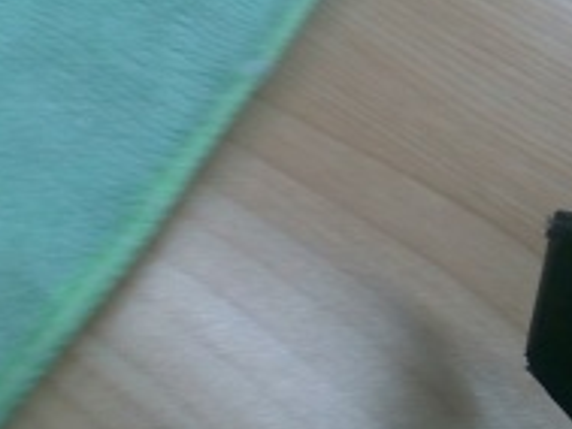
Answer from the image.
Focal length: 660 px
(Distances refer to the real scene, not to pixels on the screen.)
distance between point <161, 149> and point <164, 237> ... 1.8 cm
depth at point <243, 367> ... 11.1 cm
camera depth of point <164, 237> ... 11.7 cm
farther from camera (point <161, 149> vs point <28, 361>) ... Point <161, 149>
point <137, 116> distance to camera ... 12.6 cm
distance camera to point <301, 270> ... 12.0 cm
